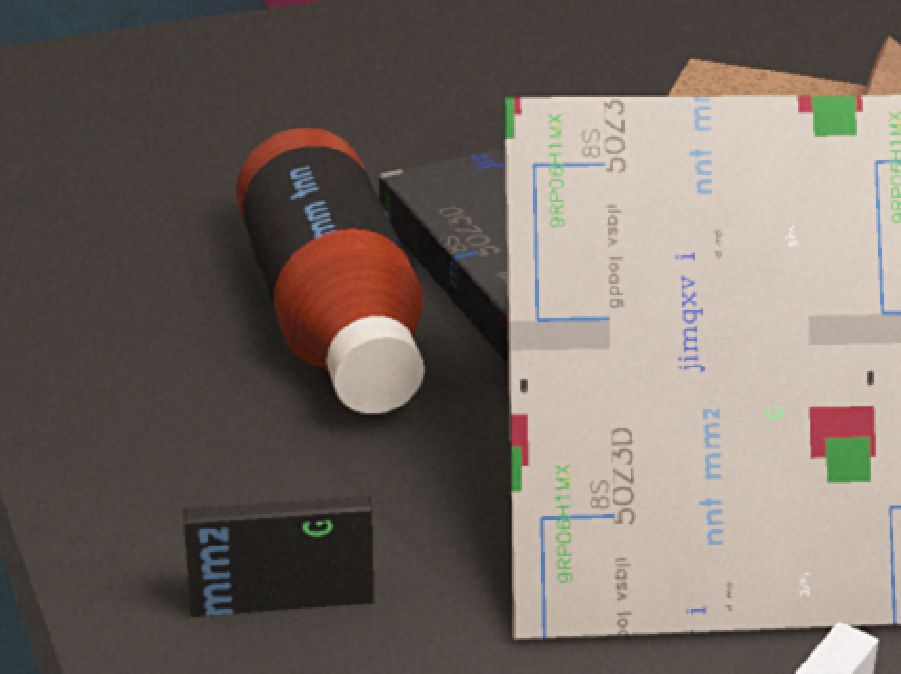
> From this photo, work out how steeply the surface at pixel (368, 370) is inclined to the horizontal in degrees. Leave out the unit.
90
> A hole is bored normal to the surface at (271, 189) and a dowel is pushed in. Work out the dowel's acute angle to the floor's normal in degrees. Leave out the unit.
42
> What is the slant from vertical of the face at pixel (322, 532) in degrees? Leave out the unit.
0
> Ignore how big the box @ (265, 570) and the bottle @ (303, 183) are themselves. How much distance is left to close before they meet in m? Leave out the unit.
0.076
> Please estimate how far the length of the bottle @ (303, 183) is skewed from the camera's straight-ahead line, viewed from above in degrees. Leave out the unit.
15
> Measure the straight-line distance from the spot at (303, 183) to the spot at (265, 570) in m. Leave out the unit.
0.180
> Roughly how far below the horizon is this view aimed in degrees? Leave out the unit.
33
